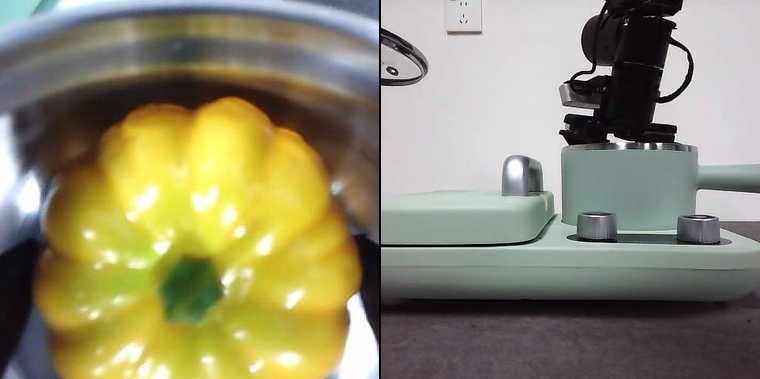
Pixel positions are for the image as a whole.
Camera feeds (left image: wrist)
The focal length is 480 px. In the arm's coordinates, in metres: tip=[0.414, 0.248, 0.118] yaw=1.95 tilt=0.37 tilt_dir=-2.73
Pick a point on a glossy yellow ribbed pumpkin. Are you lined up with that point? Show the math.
Glossy yellow ribbed pumpkin: at (197, 301)
Where the gripper would land: (199, 253)
Offset right in the picture ≈ 0.000 m
Offset up in the picture ≈ -0.001 m
Picture right, in the arm's axes = (cos(yaw), sin(yaw)) = (cos(1.95), sin(1.95)) = (-0.370, 0.929)
Picture up, in the arm's axes = (-sin(yaw), cos(yaw)) = (-0.929, -0.370)
Move = offset right · picture right + offset up · picture up = 0.000 · (-0.370, 0.929) + (-0.001) · (-0.929, -0.370) = (0.001, 0.000) m
Goal = tip + move = (0.414, 0.248) + (0.001, 0.000) = (0.415, 0.248) m
Distance to move = √(0.001² + 0.000²) = 0.001 m
Lined up (within 0.02 m)? 0.001 < 0.02, so yes
